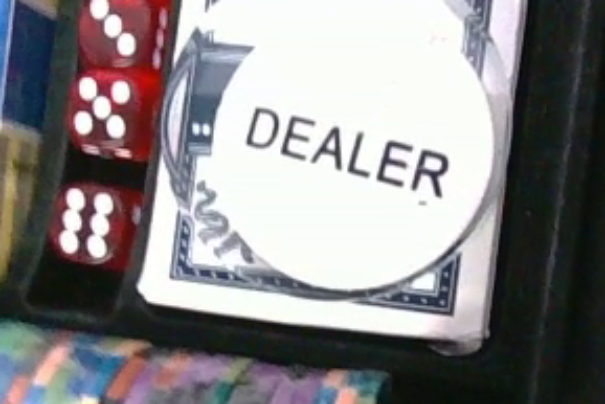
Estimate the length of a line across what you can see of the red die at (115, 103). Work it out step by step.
Real size ~ 1.7 cm
Edge pixels: (115, 70), (115, 158)
Apparent size = 158 - 70 = 88 px
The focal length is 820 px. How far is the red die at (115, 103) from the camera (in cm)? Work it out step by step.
Distance from the camera = focal length * real size / apparent size = 820 * 1.7 / 88 = 15.8 cm
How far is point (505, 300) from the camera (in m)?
0.147
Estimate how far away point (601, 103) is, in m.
0.137
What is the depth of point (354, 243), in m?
0.135
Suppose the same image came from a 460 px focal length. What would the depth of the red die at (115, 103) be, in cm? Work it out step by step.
Distance from the camera = focal length * real size / apparent size = 460 * 1.7 / 88 = 8.9 cm
